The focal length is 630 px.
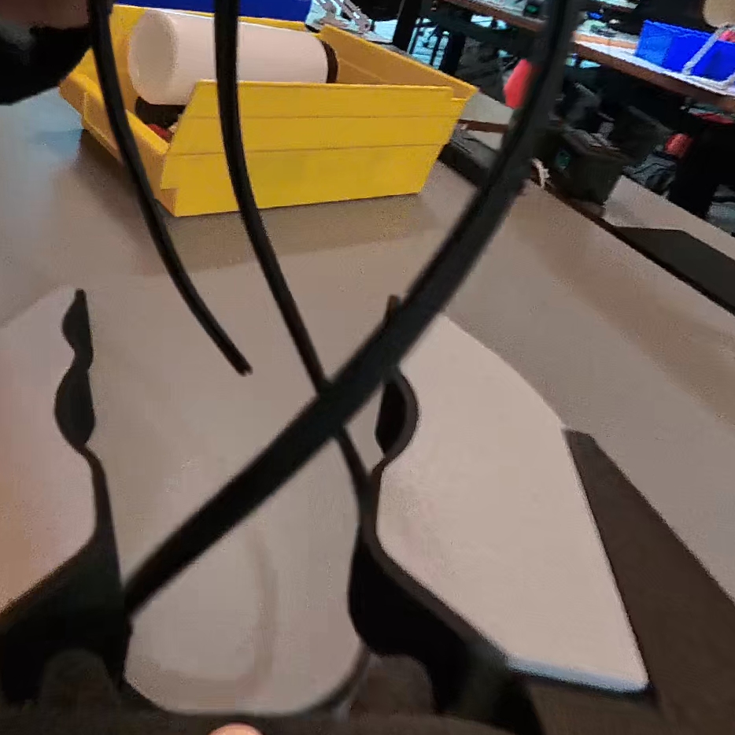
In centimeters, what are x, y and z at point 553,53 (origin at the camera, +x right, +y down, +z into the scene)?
(2.1, -3.7, 7.9)

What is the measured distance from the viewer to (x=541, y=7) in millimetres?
2509

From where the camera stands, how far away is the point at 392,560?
7.6 cm

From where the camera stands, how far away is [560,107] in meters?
0.813

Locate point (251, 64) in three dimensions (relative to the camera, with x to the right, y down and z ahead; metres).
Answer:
(-0.104, -0.262, 0.521)

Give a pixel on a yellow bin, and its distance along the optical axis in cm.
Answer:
[289,138], 45.7 cm

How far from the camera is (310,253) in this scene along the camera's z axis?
459 millimetres

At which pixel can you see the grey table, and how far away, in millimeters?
(629, 350), 475 millimeters

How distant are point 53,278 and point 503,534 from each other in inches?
13.11

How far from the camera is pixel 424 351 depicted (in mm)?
112

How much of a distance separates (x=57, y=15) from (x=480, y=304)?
362mm

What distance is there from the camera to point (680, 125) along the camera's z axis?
203.9 centimetres

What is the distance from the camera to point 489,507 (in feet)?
0.278

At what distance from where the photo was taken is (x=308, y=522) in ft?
0.872
